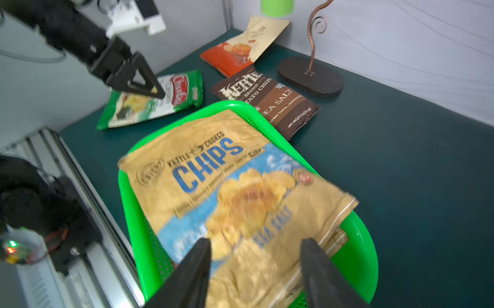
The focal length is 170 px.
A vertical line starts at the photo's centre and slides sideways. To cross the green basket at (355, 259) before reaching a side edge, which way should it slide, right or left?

right

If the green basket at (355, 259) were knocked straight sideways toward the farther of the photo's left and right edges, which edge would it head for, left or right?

left

